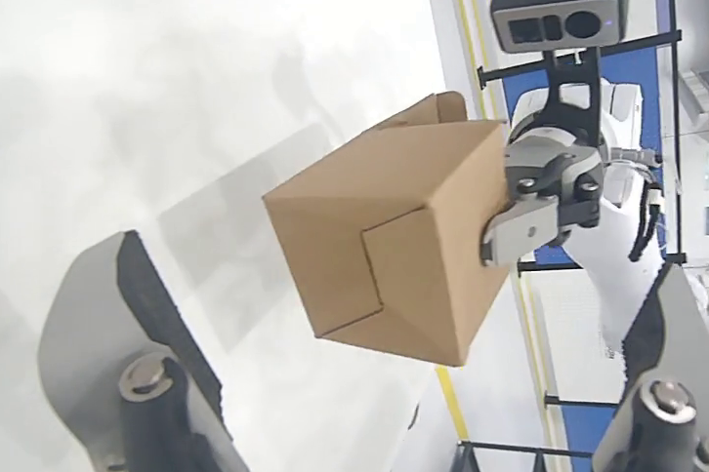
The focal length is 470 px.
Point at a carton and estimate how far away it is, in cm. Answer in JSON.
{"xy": [389, 238], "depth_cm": 18.0}
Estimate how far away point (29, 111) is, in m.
0.18
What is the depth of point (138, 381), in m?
0.07
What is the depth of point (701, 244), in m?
5.49
